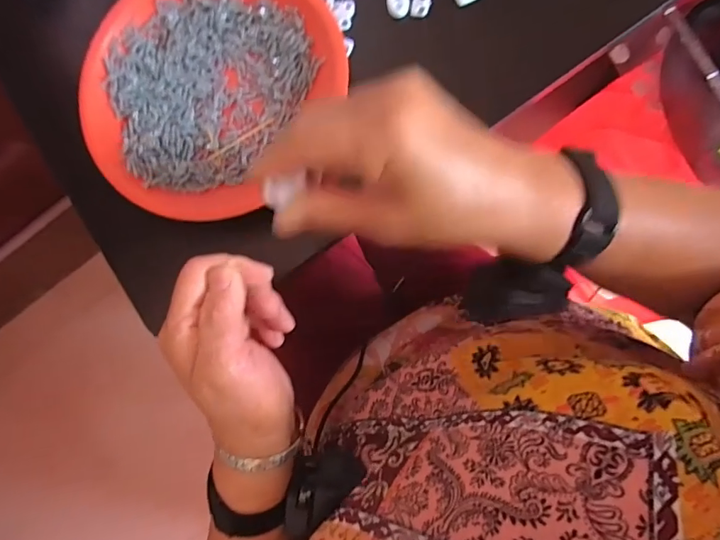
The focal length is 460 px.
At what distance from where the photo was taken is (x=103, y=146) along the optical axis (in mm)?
334

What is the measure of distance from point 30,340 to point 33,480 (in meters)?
0.330

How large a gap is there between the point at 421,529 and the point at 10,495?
1.290 meters

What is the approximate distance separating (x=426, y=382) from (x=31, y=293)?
1507 mm

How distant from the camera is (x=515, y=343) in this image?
1.034 feet

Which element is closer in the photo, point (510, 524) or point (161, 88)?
point (510, 524)

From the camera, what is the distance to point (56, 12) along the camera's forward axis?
0.390 metres

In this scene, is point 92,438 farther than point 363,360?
Yes

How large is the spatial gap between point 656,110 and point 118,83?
0.605 m

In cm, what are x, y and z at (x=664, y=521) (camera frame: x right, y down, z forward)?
(11.5, 9.6, 18.1)

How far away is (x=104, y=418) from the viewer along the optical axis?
1077mm

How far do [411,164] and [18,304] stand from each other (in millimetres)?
1605

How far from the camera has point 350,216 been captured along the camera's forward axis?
229 mm

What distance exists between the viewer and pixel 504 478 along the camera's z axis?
22.2cm

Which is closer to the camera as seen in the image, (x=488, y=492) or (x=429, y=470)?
(x=488, y=492)

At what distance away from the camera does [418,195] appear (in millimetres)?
205

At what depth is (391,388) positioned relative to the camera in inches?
13.17

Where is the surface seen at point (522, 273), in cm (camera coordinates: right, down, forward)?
(9.0, 0.2, 26.2)

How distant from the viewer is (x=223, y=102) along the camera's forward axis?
347 mm

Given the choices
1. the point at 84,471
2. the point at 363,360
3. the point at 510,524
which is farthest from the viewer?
the point at 84,471

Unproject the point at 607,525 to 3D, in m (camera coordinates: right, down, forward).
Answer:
(0.098, 0.102, 0.189)

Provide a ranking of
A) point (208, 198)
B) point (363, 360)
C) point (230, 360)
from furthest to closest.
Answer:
point (363, 360) → point (208, 198) → point (230, 360)

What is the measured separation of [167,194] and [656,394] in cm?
31.6
